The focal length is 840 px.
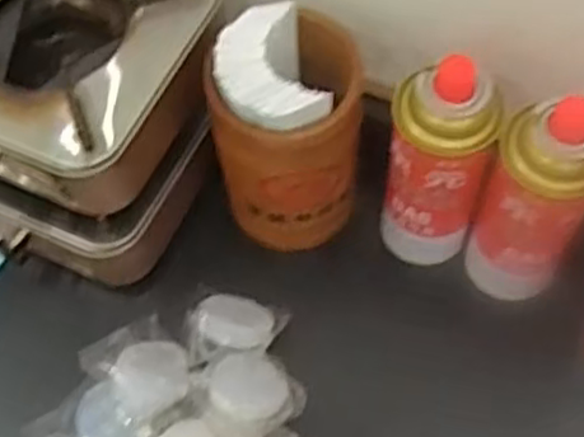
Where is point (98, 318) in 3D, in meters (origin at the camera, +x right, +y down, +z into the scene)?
(-0.143, 0.074, 0.625)

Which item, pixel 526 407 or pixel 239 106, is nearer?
pixel 239 106

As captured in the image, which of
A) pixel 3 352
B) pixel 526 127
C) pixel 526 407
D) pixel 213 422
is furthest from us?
pixel 526 407

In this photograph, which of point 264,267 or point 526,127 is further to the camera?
point 264,267

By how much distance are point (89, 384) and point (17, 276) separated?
110mm

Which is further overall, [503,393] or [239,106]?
[503,393]

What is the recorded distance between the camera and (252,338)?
57.0 centimetres

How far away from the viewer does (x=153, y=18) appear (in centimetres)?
55.2

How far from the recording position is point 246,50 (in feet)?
1.668

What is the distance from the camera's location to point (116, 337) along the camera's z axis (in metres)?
0.583

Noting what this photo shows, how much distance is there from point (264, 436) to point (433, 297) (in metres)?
0.212

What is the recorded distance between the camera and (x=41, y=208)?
0.575 m

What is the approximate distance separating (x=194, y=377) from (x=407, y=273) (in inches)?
8.50

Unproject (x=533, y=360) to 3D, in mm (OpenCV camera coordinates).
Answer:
(198, 116, 682)

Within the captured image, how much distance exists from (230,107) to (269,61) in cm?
3.8

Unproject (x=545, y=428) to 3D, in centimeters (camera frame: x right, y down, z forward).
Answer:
(20.6, 17.1, 67.6)

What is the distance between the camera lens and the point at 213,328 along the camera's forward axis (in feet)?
1.859

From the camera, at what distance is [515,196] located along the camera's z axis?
0.504m

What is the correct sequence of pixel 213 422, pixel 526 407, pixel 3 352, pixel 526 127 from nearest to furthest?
pixel 526 127 → pixel 213 422 → pixel 3 352 → pixel 526 407

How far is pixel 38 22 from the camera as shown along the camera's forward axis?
56.5cm

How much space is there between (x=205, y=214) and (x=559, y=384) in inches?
12.52

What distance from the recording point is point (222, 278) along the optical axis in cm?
65.8

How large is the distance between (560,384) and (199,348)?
0.305 m
